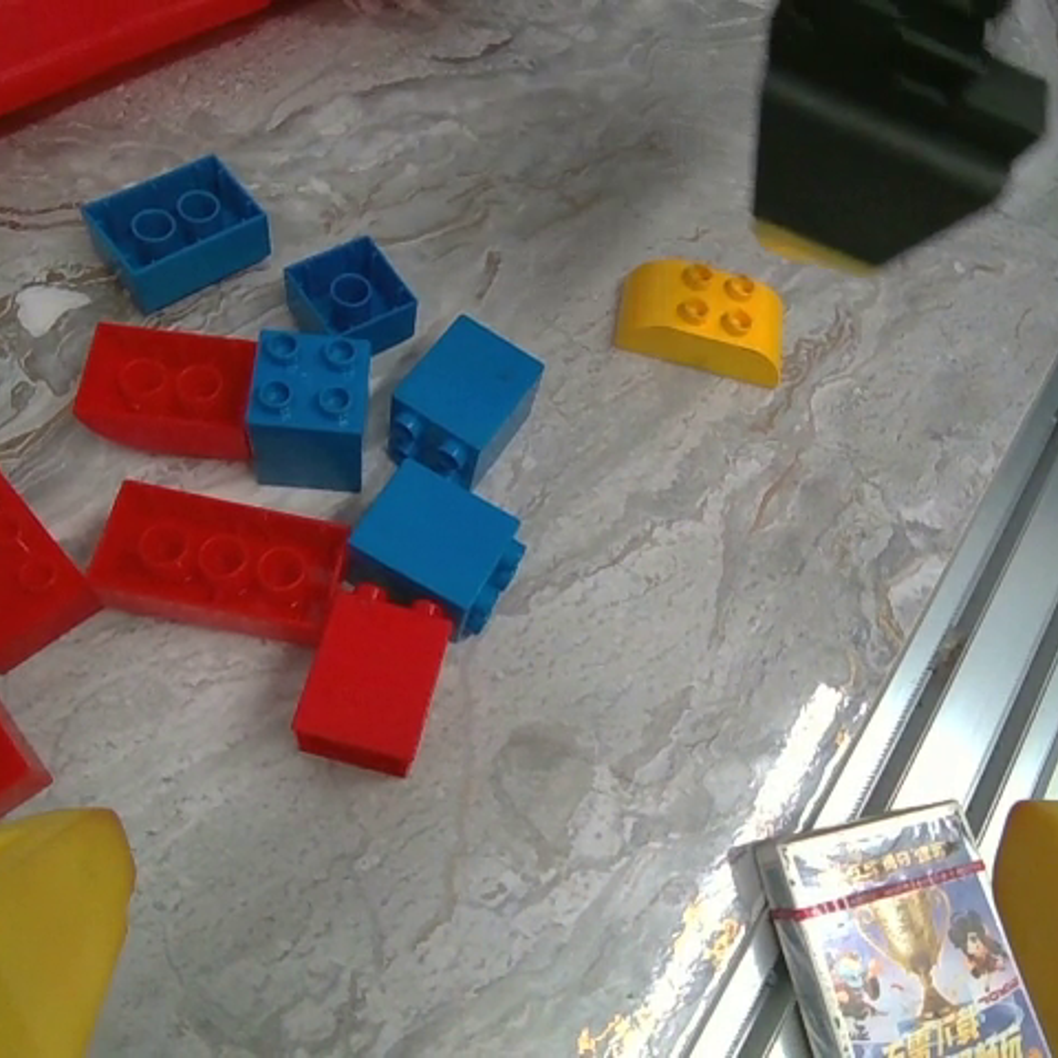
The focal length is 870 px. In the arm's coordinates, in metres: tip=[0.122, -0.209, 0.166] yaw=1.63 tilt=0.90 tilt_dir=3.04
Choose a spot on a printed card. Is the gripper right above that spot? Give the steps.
Printed card: at (900, 929)
Spot straight below the gripper: (447, 905)
Gap right in the picture ~ 0.122 m
Gap up in the picture ~ -0.006 m
Picture right, in the arm's axes = (cos(yaw), sin(yaw)) = (cos(1.63), sin(1.63)) = (-0.059, 0.998)
Picture up, in the arm's axes = (-sin(yaw), cos(yaw)) = (-0.998, -0.059)
Move = gap right * picture right + gap up * picture up = 0.122 * (-0.059, 0.998) + (-0.006) * (-0.998, -0.059) = (-0.001, 0.122) m
Target = tip + move = (0.122, -0.209) + (-0.001, 0.122) = (0.121, -0.087) m
Length of the move = sqrt((-0.001)**2 + 0.122**2) = 0.122 m
Lined up (within 0.02 m)? 0.122 >= 0.02, so no
